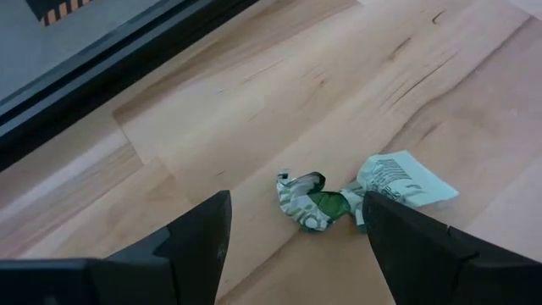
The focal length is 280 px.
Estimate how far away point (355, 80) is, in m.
0.16
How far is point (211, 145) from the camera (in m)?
0.16
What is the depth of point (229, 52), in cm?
17.8
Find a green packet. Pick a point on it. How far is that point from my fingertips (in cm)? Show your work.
Where the fingertips would meet: pixel (298, 203), depth ≈ 11.0 cm
Green packet: pixel (392, 174), depth ≈ 13.0 cm
Ahead = object depth - fingertip depth = 13.0 - 11.0 = 2.0 cm
Right of the fingertips ≈ 4.7 cm
Down from the fingertips ≈ -1.0 cm
Total distance = sqrt(ahead^2 + right^2 + down^2) = sqrt(2.0^2 + 4.7^2 + (-1.0)^2) = 5.2 cm
